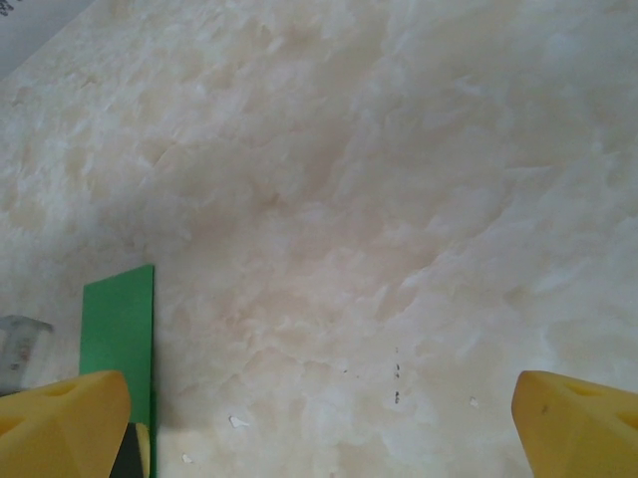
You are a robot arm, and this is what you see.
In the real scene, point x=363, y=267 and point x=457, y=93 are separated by 11.9 cm, point to point.
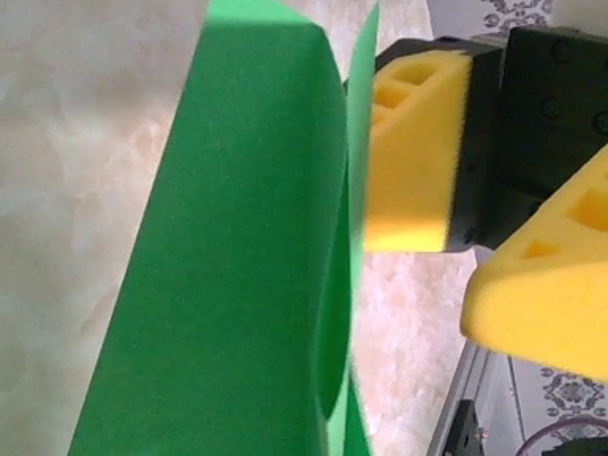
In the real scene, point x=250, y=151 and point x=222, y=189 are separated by 0.8 cm, point to point.
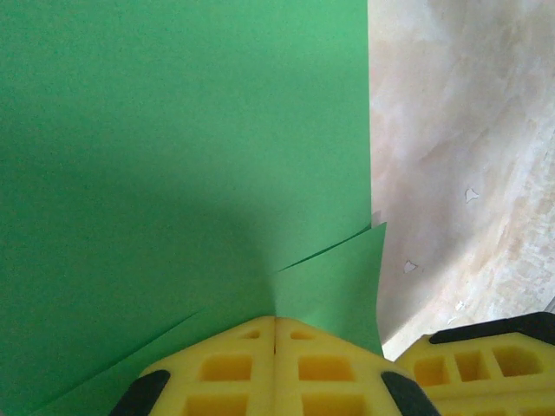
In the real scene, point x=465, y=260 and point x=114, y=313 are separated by 17.6 cm, point to point.
